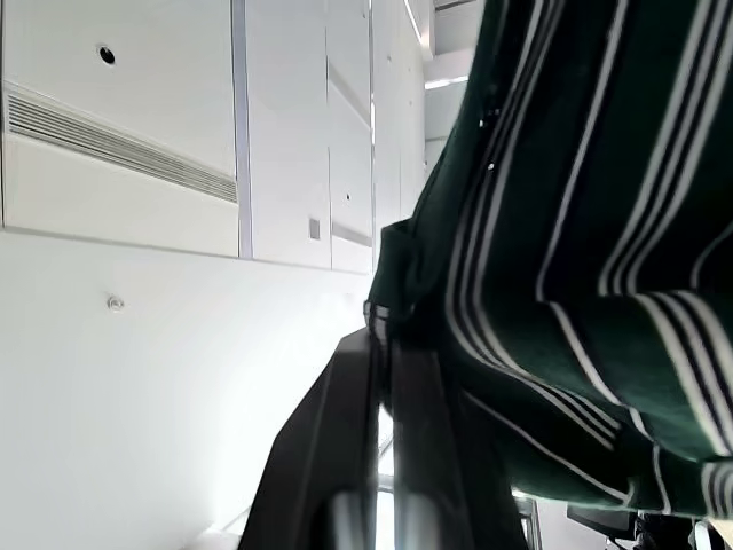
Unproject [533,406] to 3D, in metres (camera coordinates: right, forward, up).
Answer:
(0.047, 0.102, -0.032)

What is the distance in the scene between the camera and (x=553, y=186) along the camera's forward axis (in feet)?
0.305

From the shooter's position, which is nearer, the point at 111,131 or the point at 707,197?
the point at 707,197

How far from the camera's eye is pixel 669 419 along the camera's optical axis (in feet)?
0.261

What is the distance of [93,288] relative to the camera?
3.530 ft

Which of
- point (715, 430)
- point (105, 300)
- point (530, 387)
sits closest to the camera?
point (715, 430)

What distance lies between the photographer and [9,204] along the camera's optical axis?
89.7cm

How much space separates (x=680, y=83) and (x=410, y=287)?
87 millimetres

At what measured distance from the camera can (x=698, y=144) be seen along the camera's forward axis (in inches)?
3.44

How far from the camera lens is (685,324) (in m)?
0.073

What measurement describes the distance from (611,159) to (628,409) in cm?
6.6

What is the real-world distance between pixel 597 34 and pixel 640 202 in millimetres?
45

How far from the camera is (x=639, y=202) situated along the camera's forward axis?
9.1 cm

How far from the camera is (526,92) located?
9.1cm

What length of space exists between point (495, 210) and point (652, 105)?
1.88 inches

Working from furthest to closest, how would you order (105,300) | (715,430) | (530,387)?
(105,300)
(530,387)
(715,430)

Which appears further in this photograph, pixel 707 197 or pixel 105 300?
pixel 105 300

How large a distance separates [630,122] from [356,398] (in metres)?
0.098

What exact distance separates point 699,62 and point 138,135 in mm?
1516

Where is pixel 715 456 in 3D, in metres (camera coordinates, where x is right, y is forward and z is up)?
(0.082, 0.082, -0.038)

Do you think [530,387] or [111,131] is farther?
[111,131]

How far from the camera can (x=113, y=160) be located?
3.706 ft

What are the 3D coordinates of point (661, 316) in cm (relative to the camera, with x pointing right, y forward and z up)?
(6.3, 7.6, -0.4)
